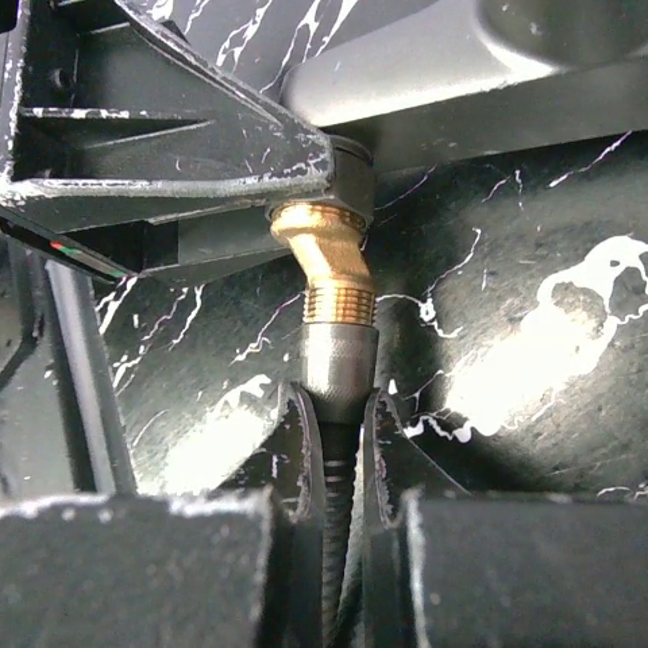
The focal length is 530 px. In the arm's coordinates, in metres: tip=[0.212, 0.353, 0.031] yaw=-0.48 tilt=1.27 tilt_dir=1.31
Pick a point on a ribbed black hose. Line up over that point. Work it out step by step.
Ribbed black hose: at (336, 540)
Where the gripper would land: (347, 398)
Gap right in the picture ~ 0.002 m
Gap up in the picture ~ -0.037 m
Picture right, in the arm's axes = (cos(yaw), sin(yaw)) = (cos(-0.48), sin(-0.48)) = (0.887, -0.462)
Picture up, in the arm's axes = (-sin(yaw), cos(yaw)) = (0.462, 0.887)
Move = gap right * picture right + gap up * picture up = 0.002 * (0.887, -0.462) + (-0.037) * (0.462, 0.887) = (-0.015, -0.034) m
Goal = tip + move = (0.212, 0.353) + (-0.015, -0.034) = (0.197, 0.319) m
Distance to move = sqrt((-0.015)**2 + (-0.034)**2) = 0.037 m
Lined up to begin with (within 0.02 m)? 0.037 >= 0.02, so no
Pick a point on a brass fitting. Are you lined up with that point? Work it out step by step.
Brass fitting: at (328, 263)
Where the gripper would land: (347, 398)
Gap right in the picture ~ 0.010 m, after correcting for the viewing angle (in raw pixels, the point is left of the landing spot)
Gap up in the picture ~ 0.030 m
Picture right, in the arm's axes = (cos(yaw), sin(yaw)) = (cos(-0.48), sin(-0.48)) = (0.887, -0.462)
Picture up, in the arm's axes = (-sin(yaw), cos(yaw)) = (0.462, 0.887)
Move = gap right * picture right + gap up * picture up = 0.010 * (0.887, -0.462) + 0.030 * (0.462, 0.887) = (0.023, 0.022) m
Goal = tip + move = (0.212, 0.353) + (0.023, 0.022) = (0.235, 0.375) m
Distance to move = sqrt(0.023**2 + 0.022**2) = 0.032 m
Lined up (within 0.02 m)? 0.032 >= 0.02, so no
